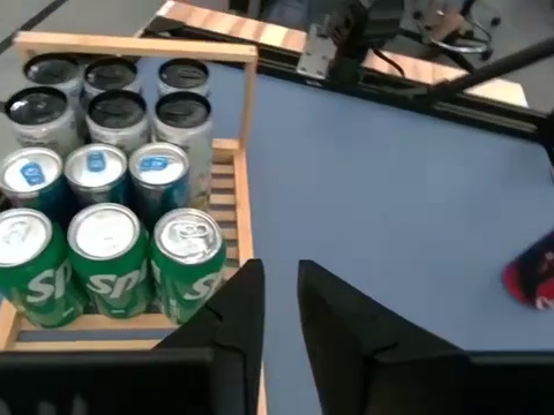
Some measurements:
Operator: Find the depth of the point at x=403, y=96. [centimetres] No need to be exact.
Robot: 69 cm, roughly.
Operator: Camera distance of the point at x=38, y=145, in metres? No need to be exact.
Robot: It's 0.32 m away.
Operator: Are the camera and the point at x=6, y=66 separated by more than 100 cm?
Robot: yes
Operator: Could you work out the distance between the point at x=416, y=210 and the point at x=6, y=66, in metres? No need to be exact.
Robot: Somewhere around 2.29 m.
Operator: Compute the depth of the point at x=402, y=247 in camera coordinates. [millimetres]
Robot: Looks like 498 mm.
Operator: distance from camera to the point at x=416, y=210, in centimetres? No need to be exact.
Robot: Looks like 54 cm.
